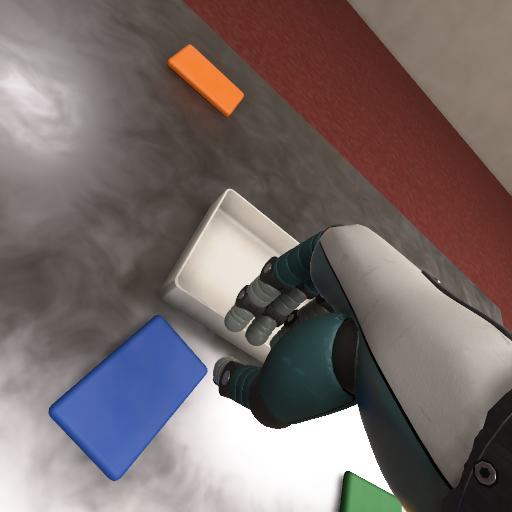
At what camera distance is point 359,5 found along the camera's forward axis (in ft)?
14.729

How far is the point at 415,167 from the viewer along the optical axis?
3418mm

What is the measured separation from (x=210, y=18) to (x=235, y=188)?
2.285 m

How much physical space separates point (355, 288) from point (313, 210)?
1.622 ft

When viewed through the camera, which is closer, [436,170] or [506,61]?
[436,170]

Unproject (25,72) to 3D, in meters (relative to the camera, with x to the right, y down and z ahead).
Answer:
(-0.254, -0.202, 0.362)

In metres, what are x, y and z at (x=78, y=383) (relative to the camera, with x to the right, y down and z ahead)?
(-0.144, 0.104, 0.267)

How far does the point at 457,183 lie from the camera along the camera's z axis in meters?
4.100

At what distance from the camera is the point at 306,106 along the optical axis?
2511 millimetres

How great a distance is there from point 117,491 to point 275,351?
0.248 metres

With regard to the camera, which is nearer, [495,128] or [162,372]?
[162,372]

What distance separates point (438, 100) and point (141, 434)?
20.091ft

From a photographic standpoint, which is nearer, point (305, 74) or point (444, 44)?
point (305, 74)

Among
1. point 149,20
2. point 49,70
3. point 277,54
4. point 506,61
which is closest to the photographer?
point 49,70

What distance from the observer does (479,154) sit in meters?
5.433

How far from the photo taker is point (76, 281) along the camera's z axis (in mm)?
308

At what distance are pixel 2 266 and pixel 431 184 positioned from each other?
3.916 m

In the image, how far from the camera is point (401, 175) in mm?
3097

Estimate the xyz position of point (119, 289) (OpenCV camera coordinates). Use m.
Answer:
(-0.136, 0.033, 0.328)

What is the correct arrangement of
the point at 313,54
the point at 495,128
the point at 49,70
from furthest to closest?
1. the point at 495,128
2. the point at 313,54
3. the point at 49,70

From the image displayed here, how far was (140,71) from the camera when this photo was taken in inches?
18.40

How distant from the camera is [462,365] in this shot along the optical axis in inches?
2.66

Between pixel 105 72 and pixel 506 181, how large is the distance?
6.940 meters
